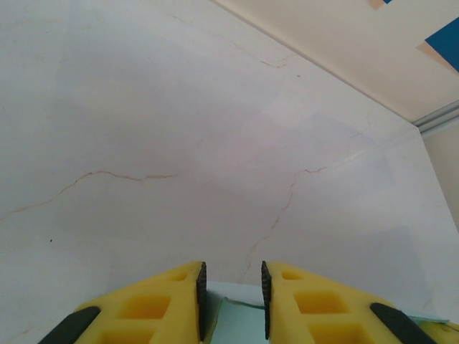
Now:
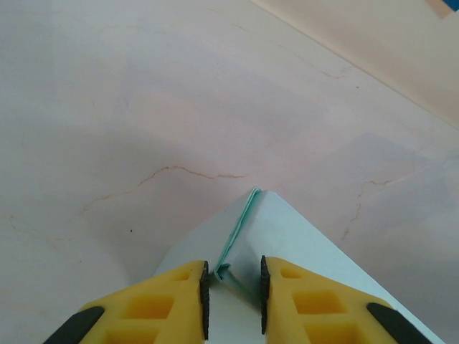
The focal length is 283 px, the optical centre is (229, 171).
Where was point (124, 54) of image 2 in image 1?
[40, 54]
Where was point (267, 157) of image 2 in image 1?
[199, 154]
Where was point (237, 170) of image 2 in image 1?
[167, 170]
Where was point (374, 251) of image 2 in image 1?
[303, 236]
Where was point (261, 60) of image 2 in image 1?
[197, 53]
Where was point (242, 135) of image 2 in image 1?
[173, 134]
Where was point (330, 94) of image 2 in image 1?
[270, 85]
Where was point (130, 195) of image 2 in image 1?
[50, 205]
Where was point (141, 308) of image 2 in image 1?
on the gripper
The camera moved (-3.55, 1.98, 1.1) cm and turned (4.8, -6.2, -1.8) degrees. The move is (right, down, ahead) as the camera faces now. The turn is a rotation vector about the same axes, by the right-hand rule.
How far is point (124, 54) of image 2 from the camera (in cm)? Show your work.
Match in image 1: (40, 54)
Lens distortion: small
Without the rotation = (40, 54) rotated by (-4.8, 6.2, 1.8) degrees = (89, 82)
Parallax in x = 89 - 124 = -35 px
Pixels from centre = 89 - 229 = -140 px
Depth = (focal length * move right - pixels from centre * move ahead) / parallax = (283 * (-3.55) - (-140) * 1.1) / (-35) = (-1004.65 - (-154)) / (-35) = -850.65 / (-35) = 24.3 cm
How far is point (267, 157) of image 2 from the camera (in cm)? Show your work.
Match in image 1: (199, 154)
Lens distortion: small
Without the rotation = (199, 154) rotated by (-4.8, 6.2, 1.8) degrees = (230, 177)
Parallax in x = 230 - 267 = -37 px
Pixels from centre = 230 - 229 = 1 px
Depth = (focal length * move right - pixels from centre * move ahead) / parallax = (283 * (-3.55) - 1 * 1.1) / (-37) = (-1004.65 - 1.1) / (-37) = -1005.75 / (-37) = 27.2 cm
